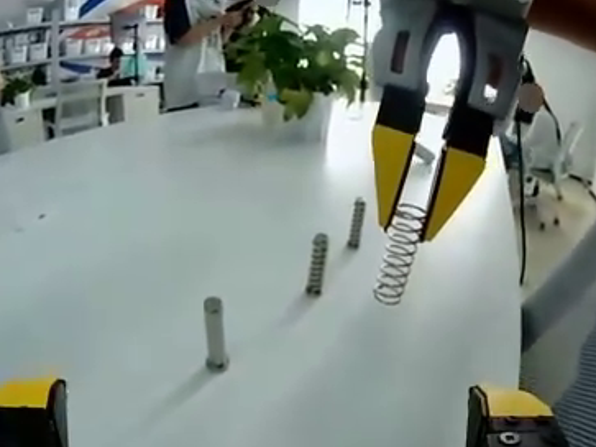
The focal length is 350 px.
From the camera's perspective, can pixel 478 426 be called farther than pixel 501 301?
No

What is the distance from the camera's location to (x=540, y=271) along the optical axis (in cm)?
196.8

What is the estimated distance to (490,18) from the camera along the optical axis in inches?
5.51

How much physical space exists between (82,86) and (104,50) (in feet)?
7.429

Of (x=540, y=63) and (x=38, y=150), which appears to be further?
(x=540, y=63)

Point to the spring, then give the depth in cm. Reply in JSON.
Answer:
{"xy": [401, 257], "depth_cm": 16.5}

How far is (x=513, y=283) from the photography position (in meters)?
0.337

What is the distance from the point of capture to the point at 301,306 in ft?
0.957

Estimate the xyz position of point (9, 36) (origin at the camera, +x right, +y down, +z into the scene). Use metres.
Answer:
(-3.478, -2.323, 2.673)

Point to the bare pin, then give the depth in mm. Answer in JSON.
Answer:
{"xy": [215, 331], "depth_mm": 205}

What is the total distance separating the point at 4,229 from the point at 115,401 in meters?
0.362

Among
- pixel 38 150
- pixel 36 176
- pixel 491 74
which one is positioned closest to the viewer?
pixel 491 74

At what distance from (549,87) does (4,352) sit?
213.77 inches

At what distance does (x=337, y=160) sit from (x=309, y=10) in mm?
5294

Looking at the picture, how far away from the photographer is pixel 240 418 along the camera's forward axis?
0.616ft

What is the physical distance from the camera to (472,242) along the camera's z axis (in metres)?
0.418

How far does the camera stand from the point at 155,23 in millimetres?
3704

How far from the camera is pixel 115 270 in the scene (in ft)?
1.027

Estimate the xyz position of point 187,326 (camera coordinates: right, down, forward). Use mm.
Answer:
(-86, 81, 257)
